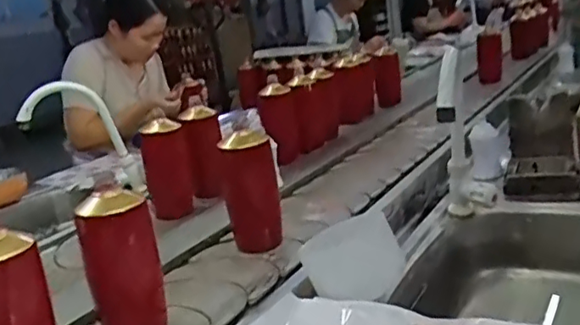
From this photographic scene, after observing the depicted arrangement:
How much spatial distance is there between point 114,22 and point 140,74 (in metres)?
0.231

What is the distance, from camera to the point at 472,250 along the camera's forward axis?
1.027 m

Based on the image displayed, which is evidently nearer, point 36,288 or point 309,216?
point 36,288

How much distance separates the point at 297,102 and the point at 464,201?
0.588 metres

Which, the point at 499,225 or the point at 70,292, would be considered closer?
the point at 70,292

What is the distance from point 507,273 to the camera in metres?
0.947

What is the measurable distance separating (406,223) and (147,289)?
0.669 metres

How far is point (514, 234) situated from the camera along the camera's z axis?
1.026m

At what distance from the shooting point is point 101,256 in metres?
0.670

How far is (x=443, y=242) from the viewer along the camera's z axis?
1.004 metres

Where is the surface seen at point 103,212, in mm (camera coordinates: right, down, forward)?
(-209, 56, 663)

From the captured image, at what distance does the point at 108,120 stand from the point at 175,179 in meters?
0.320

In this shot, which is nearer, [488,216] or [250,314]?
[250,314]

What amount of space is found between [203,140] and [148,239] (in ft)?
1.650

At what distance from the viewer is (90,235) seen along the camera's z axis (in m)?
0.663

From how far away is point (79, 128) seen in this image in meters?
1.819

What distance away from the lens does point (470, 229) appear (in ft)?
3.392

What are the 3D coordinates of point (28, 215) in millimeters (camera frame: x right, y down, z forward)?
(-599, 121, 1351)

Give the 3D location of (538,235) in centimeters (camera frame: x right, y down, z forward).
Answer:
(42.7, 12.6, 101.4)

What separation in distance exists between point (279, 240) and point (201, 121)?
354 millimetres

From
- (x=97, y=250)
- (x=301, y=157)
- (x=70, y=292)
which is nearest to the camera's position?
(x=97, y=250)

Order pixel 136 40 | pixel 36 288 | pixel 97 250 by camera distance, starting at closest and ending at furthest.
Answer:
pixel 36 288 < pixel 97 250 < pixel 136 40

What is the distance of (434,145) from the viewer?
58.86 inches
